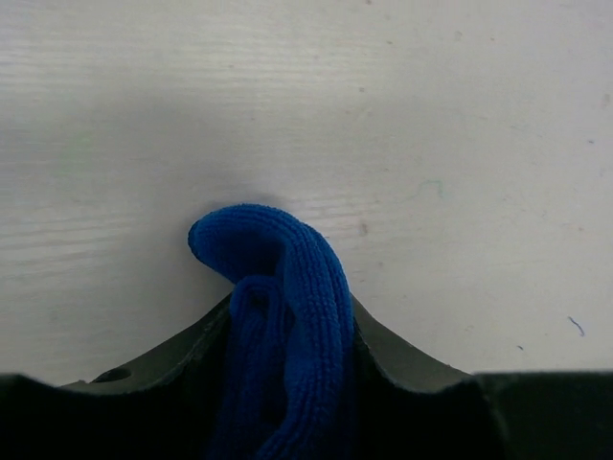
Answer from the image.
The surface at <414, 52> and the surface at <405, 330>: which one is nearer to the camera?
Options: the surface at <414, 52> | the surface at <405, 330>

the surface at <414, 52>

Which sits in front relative to the camera, the surface at <514, 409> or the surface at <233, 96>?
Options: the surface at <233, 96> | the surface at <514, 409>

the surface at <514, 409>

I need the actual distance from the surface at <104, 267> to the surface at <233, 96>, not the on-screen one.
Options: 13.8 cm | 44.9 cm | 7.6 cm | 24.9 cm

7.6 cm

Estimate the camera's range to the surface at <104, 267>.
Options: 13.3 cm | 29.3 cm | 6.0 cm | 64.4 cm

13.3 cm

